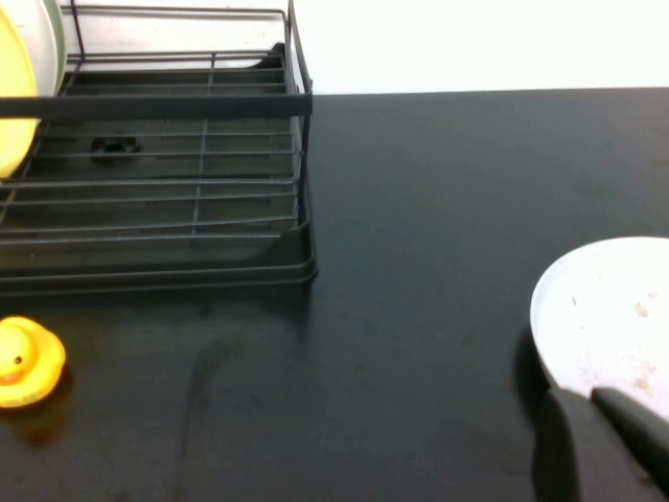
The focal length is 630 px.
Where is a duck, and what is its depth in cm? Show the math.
Location: (31, 350)
Edge pixels: (32, 321), (32, 403)
Apparent span = 403 - 321 = 82 px
Actual span ~ 4.5 cm
Distance = focal length * actual span / apparent span = 630 * 4.5 / 82 = 34.6 cm
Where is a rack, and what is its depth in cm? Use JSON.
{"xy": [161, 178], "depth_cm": 51.9}
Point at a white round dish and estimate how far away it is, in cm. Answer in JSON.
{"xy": [600, 300], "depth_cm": 43.3}
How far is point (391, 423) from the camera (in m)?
0.361
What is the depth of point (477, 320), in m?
0.427
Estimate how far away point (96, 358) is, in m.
0.382
